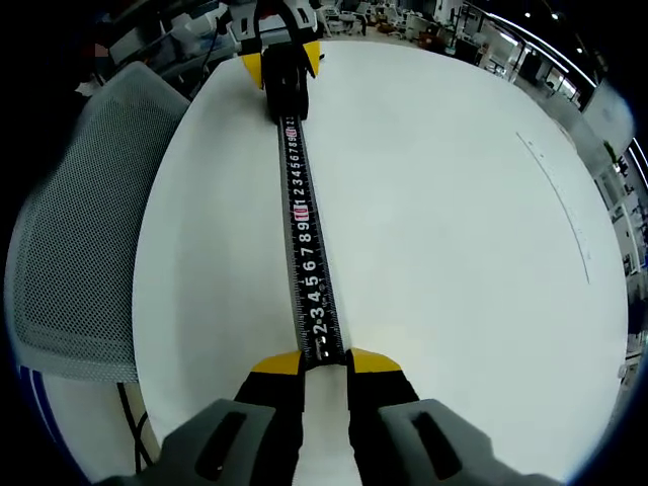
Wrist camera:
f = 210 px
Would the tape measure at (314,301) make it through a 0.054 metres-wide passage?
Yes.

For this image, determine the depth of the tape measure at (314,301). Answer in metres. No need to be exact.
0.13 metres.

